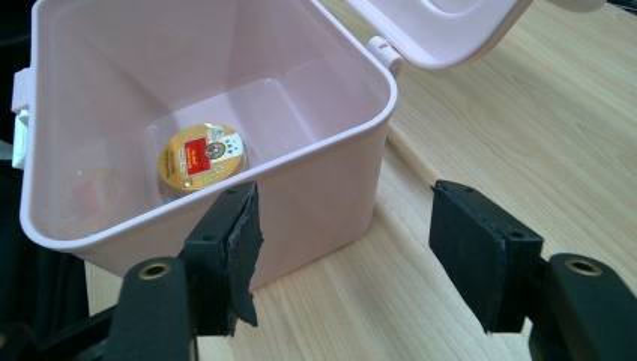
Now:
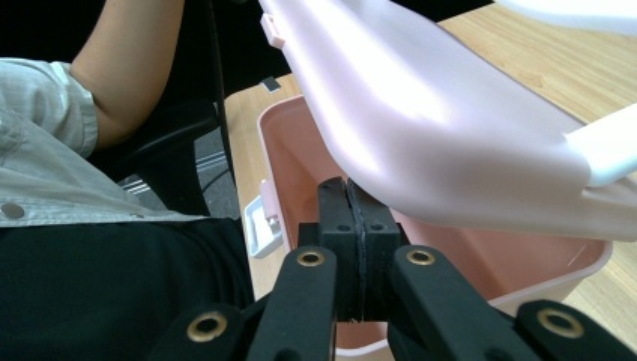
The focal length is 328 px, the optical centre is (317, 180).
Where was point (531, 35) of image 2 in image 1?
out of view
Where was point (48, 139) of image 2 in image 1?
out of view
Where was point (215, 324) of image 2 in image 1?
on the gripper
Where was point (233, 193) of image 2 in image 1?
hidden
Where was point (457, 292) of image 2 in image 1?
on the gripper
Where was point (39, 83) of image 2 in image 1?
out of view
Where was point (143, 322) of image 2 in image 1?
out of view
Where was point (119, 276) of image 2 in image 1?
out of view
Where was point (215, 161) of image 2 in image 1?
hidden
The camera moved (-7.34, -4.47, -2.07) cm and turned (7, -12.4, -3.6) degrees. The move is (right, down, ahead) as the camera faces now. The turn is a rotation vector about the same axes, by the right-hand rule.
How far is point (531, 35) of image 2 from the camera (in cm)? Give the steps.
Match in image 1: out of view, so can't triangulate
Depth ≈ 50.7 cm
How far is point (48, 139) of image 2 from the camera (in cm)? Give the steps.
Match in image 1: out of view, so can't triangulate
Depth ≈ 32.4 cm
